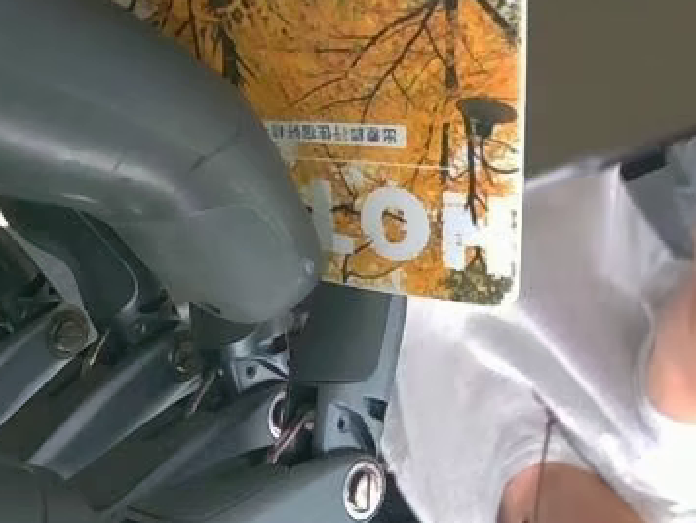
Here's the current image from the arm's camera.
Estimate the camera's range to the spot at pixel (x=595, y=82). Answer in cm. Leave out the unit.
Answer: 25.9
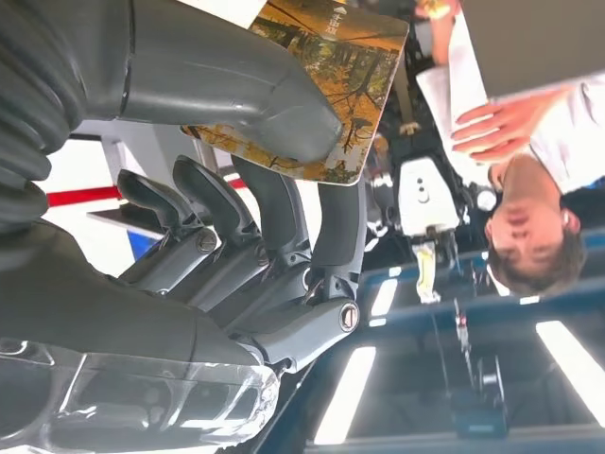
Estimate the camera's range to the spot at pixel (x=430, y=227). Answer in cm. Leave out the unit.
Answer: 208.3
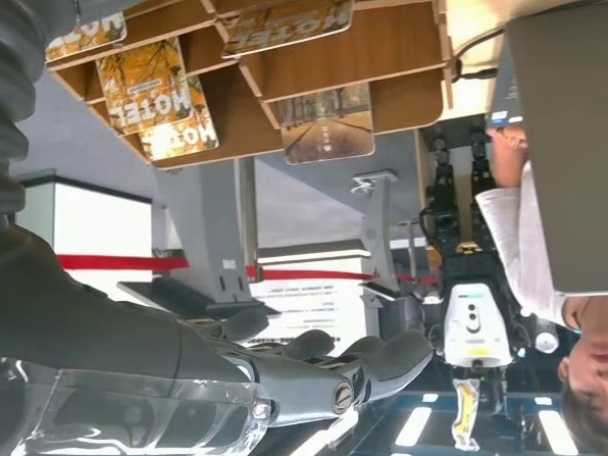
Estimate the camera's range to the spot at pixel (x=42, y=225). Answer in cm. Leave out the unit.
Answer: 295.5
